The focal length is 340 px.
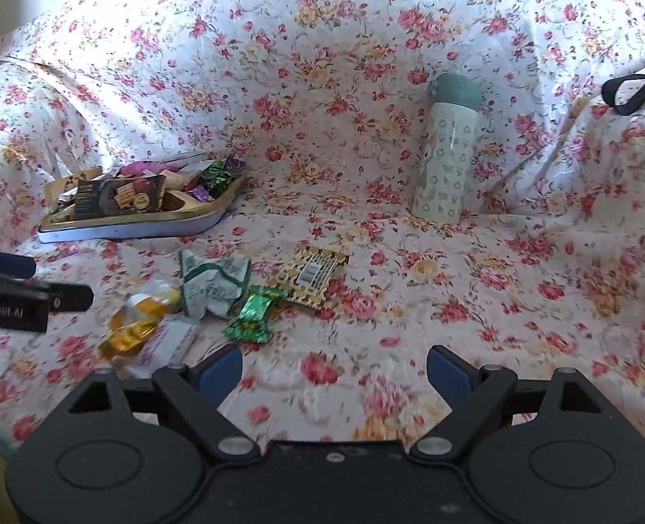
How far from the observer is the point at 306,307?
0.860ft

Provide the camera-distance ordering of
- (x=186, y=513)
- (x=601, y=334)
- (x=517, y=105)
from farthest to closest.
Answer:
1. (x=517, y=105)
2. (x=601, y=334)
3. (x=186, y=513)

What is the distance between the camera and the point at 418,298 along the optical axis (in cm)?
26.7

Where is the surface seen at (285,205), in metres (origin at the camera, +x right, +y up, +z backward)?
(-0.047, 0.071, -0.421)

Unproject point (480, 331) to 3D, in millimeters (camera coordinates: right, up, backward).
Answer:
(119, -53, -233)

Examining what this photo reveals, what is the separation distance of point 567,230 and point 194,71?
1.631 feet

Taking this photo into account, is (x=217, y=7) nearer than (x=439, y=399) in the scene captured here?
No

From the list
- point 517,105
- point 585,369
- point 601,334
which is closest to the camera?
point 585,369

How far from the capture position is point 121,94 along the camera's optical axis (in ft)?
1.436

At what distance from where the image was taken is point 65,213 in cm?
35.7

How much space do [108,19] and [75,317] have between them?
1.454 feet

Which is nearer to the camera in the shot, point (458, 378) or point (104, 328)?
point (458, 378)

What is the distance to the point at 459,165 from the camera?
0.363m

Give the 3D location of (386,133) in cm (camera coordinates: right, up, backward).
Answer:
(8.8, 18.0, -44.3)

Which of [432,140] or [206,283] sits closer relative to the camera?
[206,283]

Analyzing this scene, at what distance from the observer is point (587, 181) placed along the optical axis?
26.4cm

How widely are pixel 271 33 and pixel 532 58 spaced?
1.009ft

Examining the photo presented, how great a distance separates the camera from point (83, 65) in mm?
371

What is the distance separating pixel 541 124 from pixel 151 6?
0.538 meters

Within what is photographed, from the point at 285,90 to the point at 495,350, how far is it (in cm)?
39.3

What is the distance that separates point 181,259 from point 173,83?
308 millimetres

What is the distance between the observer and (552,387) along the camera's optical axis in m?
0.069

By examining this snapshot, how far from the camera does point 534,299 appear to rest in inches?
10.09
